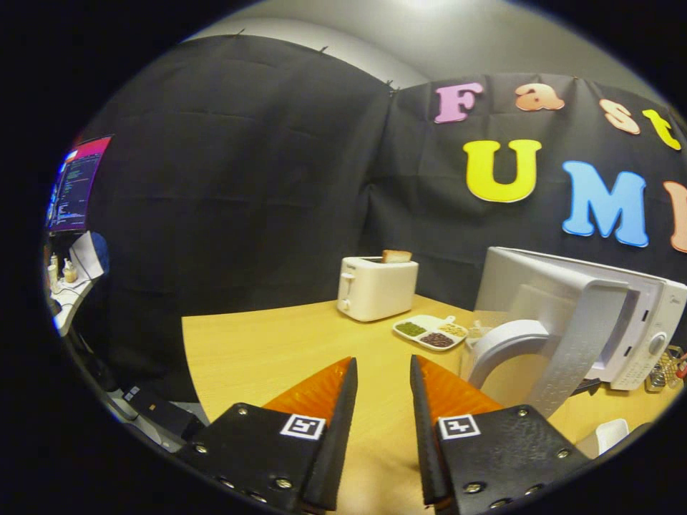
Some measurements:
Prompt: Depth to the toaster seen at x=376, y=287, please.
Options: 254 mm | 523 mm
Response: 523 mm

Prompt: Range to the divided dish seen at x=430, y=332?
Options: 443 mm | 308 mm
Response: 443 mm

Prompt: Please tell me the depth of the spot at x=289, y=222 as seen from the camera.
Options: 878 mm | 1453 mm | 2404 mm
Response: 878 mm

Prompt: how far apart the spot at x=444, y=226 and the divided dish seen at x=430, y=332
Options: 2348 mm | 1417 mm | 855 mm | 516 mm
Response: 516 mm

